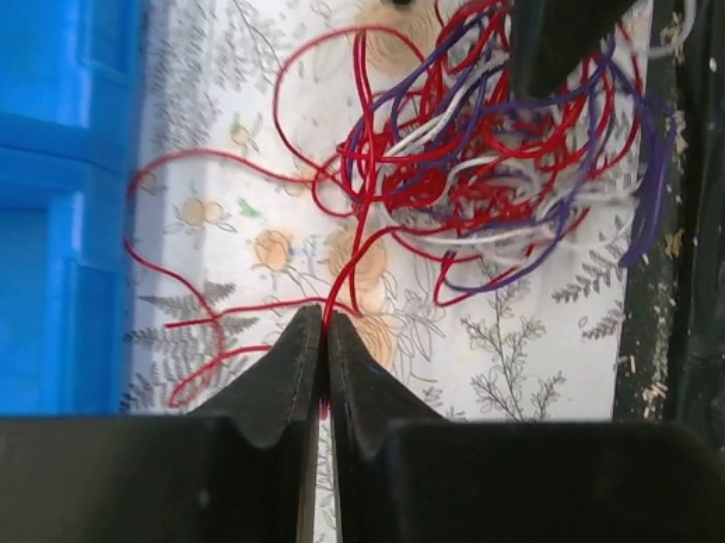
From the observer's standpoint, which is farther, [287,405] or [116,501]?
[287,405]

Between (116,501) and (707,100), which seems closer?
(116,501)

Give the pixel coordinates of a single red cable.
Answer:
(343, 276)

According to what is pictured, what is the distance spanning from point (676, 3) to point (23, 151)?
0.277 m

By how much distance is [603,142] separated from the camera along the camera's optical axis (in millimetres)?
236

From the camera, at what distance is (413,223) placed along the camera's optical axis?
9.72 inches

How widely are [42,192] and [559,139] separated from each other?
208mm

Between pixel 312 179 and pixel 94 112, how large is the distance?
0.317ft

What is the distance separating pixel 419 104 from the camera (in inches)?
9.12

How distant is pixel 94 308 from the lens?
22.2 cm

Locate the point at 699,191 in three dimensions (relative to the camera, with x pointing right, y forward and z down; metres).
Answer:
(0.144, 0.240, -0.035)

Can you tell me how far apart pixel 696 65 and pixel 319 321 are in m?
0.215

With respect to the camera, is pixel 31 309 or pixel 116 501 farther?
pixel 31 309

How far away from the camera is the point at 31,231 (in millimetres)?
268

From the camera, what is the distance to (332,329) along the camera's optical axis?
12.6 cm

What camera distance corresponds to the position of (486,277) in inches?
9.58

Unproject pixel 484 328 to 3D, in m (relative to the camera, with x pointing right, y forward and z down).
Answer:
(0.053, 0.243, 0.025)

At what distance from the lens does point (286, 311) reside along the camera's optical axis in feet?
0.831
